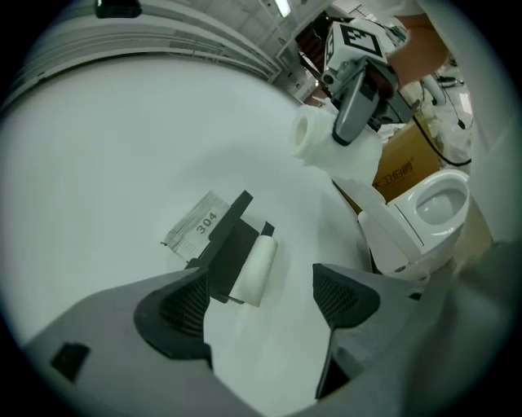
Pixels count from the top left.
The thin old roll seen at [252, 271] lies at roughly 159mm from the camera.
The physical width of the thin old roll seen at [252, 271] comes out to 40mm.
